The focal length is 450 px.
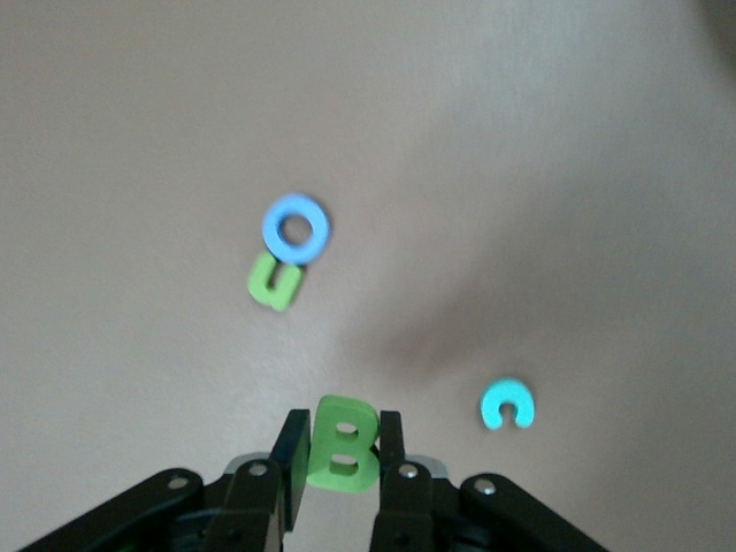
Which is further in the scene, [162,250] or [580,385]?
[162,250]

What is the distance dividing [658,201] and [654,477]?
5.22 inches

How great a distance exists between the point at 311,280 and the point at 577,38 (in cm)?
17.5

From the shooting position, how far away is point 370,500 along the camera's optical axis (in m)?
0.227

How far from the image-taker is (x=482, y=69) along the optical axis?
0.217 meters

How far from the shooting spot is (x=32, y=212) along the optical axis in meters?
0.242

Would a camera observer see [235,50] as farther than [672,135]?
Yes

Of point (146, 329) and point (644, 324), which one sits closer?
point (644, 324)

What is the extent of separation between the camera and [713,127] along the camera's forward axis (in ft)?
0.681

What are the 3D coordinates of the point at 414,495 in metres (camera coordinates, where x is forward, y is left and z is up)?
(0.106, -0.010, -0.051)

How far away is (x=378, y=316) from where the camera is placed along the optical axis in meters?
0.225

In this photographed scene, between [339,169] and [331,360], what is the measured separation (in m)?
0.097

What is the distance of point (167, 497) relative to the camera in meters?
0.103

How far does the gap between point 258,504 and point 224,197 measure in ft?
0.561

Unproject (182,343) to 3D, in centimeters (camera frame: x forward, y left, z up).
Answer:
(23.5, 10.0, -3.3)

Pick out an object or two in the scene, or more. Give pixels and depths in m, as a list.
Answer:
- green U-like letter (277,282): 0.228 m

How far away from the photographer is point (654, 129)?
21.0 centimetres

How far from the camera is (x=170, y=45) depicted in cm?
23.3
